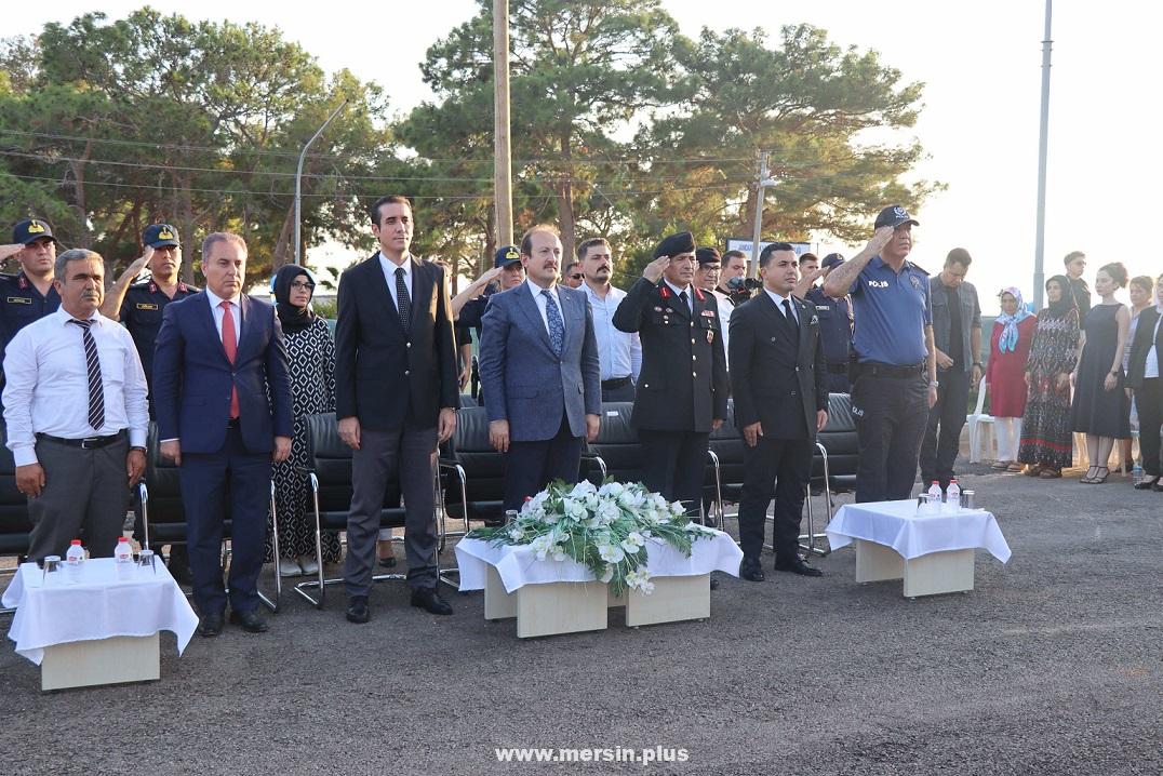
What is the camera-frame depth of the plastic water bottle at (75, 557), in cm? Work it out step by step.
Edge pixels: (79, 538), (71, 581)
Physical span parallel to the image plane ~ 17.8 cm
Span in pixels = sqrt((79 - 71)**2 + (581 - 538)**2) = 44 px
Focal length ~ 1140 px
Distance from the camera = focal length * physical span / span in pixels = 1140 * 17.8 / 44 = 461.2 cm
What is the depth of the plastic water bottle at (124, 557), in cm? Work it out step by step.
Edge pixels: (122, 536), (126, 579)
Physical span parallel to the image plane ~ 18.3 cm
Span in pixels = sqrt((126 - 122)**2 + (579 - 536)**2) = 43 px
Distance from the camera = focal length * physical span / span in pixels = 1140 * 18.3 / 43 = 485.2 cm
